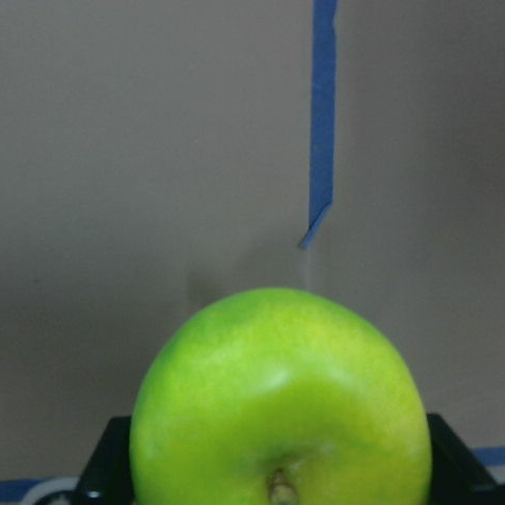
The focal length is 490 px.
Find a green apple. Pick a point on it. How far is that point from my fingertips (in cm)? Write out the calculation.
Where the fingertips would meet: pixel (272, 429), depth ~ 16.0 cm
Green apple: pixel (277, 400), depth ~ 11.5 cm
Ahead = object depth - fingertip depth = 11.5 - 16.0 = -4.5 cm
Right of the fingertips ~ -0.2 cm
Down from the fingertips ~ -2.3 cm
Straight-line distance = sqrt(ahead**2 + right**2 + down**2) = sqrt((-4.5)**2 + (-0.2)**2 + (-2.3)**2) = 5.1 cm
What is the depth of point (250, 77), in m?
0.190
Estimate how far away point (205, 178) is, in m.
0.193
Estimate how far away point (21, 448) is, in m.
0.200
